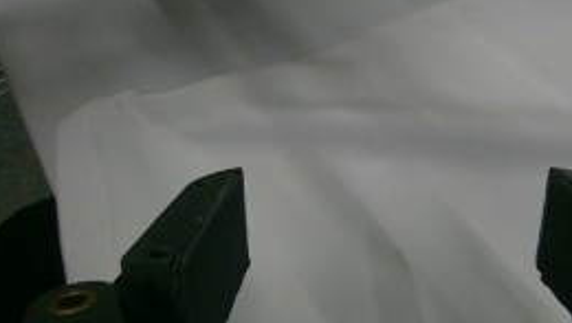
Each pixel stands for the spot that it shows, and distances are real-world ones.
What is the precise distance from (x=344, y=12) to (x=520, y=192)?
0.095 m

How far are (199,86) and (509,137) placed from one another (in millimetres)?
106

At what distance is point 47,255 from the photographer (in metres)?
0.239

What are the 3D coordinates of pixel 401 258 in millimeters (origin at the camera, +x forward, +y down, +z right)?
(128, 26, 32)

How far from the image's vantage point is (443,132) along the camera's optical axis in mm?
145

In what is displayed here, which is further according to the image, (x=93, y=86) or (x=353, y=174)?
(x=93, y=86)

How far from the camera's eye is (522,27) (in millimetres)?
162

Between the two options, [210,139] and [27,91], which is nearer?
[210,139]

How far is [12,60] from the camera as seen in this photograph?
0.198 m

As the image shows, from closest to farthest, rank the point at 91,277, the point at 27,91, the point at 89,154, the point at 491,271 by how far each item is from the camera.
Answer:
the point at 491,271
the point at 91,277
the point at 89,154
the point at 27,91

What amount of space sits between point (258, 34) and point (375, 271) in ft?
0.332

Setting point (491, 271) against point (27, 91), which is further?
point (27, 91)

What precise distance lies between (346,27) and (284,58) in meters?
0.026

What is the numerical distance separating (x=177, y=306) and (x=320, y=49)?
0.124 metres

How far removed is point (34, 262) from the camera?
23.8 cm

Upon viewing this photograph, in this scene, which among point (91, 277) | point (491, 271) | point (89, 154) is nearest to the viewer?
point (491, 271)

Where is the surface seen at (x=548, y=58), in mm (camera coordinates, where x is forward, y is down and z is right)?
(153, -36, 90)

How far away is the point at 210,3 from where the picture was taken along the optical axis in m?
0.196

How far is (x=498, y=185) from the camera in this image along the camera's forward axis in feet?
0.436

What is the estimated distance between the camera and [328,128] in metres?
0.154

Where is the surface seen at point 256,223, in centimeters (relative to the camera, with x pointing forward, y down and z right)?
(14.2, 1.8, -0.8)

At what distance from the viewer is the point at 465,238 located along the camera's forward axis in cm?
12.7

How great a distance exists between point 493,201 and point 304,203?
5.5cm
